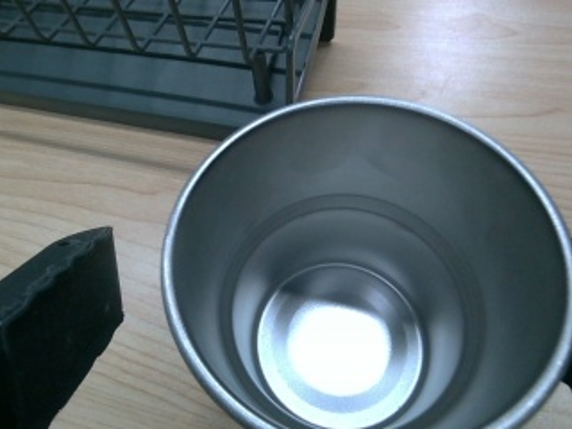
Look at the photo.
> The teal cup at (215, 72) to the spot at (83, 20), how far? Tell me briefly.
There isn't a teal cup in this view.
